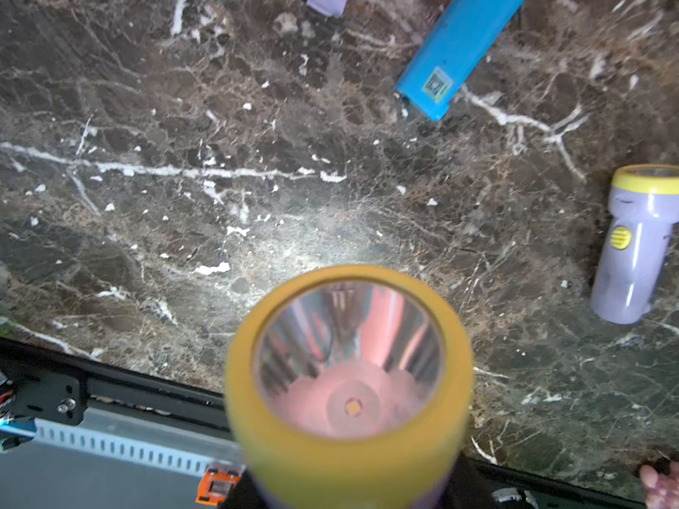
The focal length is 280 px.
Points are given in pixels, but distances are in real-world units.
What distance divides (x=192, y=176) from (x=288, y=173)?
0.255ft

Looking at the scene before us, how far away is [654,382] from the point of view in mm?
290

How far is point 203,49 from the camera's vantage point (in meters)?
0.205

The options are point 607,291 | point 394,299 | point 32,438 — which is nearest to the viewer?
point 394,299

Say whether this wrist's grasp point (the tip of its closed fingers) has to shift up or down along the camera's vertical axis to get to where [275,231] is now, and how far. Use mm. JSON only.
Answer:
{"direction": "up", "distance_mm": 67}

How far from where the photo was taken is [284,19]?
7.69 inches

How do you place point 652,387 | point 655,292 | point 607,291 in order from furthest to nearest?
point 652,387, point 655,292, point 607,291

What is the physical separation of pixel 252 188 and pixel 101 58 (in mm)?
130

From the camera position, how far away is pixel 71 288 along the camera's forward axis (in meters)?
0.284

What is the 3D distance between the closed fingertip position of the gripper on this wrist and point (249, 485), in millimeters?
45

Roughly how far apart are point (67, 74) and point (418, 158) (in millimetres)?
265

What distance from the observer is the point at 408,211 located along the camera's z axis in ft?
0.783

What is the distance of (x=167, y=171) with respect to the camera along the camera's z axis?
238 millimetres

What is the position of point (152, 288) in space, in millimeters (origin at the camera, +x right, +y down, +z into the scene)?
(-173, 29, 279)

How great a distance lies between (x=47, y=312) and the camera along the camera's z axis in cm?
29.4

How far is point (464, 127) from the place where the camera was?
0.698 ft

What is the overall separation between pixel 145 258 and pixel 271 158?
14.6cm

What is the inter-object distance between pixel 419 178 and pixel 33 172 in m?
0.313

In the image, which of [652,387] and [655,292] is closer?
[655,292]

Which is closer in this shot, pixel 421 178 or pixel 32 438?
pixel 421 178

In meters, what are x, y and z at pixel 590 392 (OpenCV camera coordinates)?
(0.275, 0.141, 0.299)

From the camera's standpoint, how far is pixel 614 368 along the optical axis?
28.7cm

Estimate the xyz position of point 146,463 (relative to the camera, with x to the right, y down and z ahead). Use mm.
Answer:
(-227, 232, 360)

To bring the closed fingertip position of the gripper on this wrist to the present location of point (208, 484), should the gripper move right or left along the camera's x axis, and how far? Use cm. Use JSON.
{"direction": "left", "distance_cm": 4.3}

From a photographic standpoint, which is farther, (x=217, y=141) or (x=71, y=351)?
(x=71, y=351)

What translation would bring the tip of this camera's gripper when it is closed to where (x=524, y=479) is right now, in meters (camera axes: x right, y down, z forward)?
(0.046, 0.011, -0.018)

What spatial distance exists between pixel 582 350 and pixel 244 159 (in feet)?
1.208
